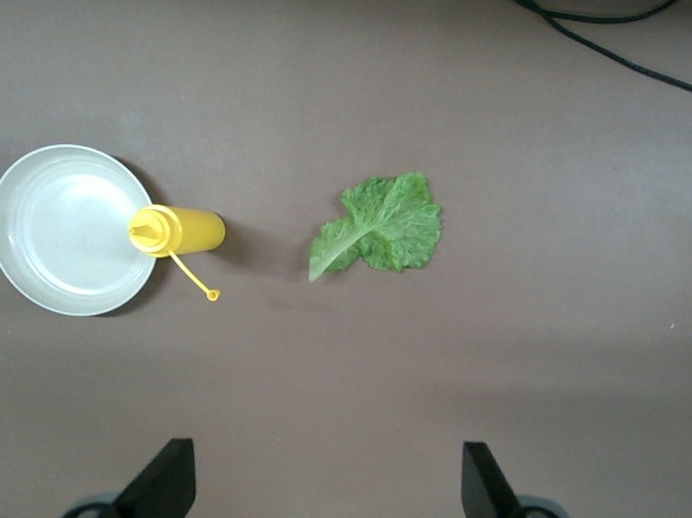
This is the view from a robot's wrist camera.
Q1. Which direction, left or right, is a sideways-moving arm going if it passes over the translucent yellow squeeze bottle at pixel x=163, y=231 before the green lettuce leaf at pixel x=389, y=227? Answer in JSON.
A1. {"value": "right"}

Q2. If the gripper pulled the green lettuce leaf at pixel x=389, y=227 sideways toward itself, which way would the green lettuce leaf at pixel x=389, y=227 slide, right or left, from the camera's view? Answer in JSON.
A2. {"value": "left"}

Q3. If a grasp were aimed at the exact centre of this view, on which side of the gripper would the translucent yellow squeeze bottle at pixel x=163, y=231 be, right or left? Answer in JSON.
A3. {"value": "left"}

